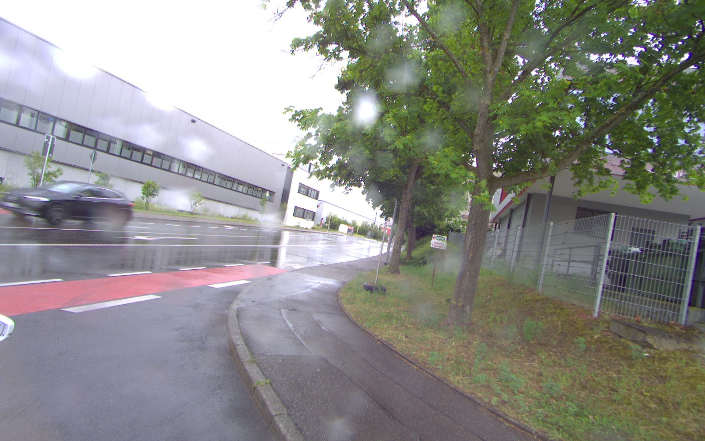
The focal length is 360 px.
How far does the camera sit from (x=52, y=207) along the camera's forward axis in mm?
12976

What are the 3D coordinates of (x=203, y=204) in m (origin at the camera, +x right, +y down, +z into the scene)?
(-16.36, -2.68, 39.43)

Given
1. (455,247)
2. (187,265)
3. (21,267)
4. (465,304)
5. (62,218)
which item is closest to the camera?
(465,304)

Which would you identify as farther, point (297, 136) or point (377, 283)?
point (377, 283)

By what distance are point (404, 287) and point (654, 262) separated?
5.95 meters

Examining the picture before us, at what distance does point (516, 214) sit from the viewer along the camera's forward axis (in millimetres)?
22437

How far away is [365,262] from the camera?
2200cm

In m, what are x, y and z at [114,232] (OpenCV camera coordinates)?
(-9.32, 0.07, 14.12)

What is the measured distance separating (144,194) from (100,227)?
45.2 feet

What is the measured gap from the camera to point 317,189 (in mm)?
64577

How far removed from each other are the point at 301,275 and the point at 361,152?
625 cm

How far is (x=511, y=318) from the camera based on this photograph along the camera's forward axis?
6.64m

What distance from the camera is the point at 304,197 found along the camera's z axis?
60886 millimetres

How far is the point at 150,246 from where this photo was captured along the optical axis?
12284 millimetres

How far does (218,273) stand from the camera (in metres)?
9.65

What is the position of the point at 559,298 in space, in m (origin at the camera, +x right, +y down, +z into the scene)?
(3.90, 1.25, 6.89)

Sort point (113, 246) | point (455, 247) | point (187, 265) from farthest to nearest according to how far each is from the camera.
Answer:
point (455, 247) → point (113, 246) → point (187, 265)

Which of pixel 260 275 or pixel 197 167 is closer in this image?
pixel 260 275

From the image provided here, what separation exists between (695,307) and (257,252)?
14.4 meters

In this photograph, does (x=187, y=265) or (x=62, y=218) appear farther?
(x=62, y=218)

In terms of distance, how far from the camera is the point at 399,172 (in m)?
9.03

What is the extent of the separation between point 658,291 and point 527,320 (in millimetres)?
2353

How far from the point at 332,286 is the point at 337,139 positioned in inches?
194
